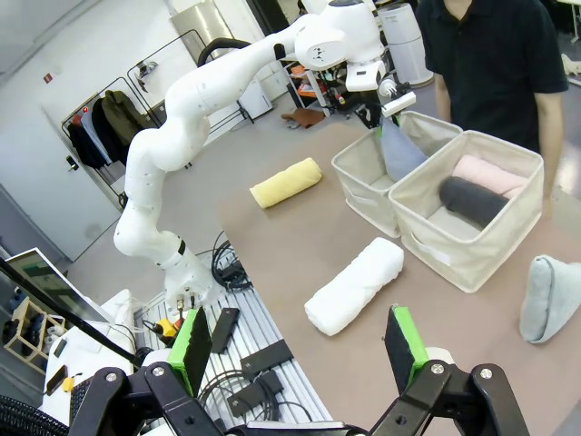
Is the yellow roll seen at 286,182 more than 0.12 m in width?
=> no
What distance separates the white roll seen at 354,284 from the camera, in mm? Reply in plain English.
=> The camera is separated from the white roll seen at 354,284 by 609 mm.
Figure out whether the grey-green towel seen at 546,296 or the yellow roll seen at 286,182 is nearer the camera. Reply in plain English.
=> Between the grey-green towel seen at 546,296 and the yellow roll seen at 286,182, the nearer to the camera turns out to be the grey-green towel.
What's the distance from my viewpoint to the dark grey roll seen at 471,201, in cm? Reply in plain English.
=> The dark grey roll seen at 471,201 has a depth from the camera of 62.0 cm.
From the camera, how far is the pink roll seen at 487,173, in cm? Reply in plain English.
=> From the lens, the pink roll seen at 487,173 is about 63.5 cm away.
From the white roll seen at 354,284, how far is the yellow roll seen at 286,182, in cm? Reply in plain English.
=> The straight-line distance between the white roll seen at 354,284 and the yellow roll seen at 286,182 is 45.3 cm.
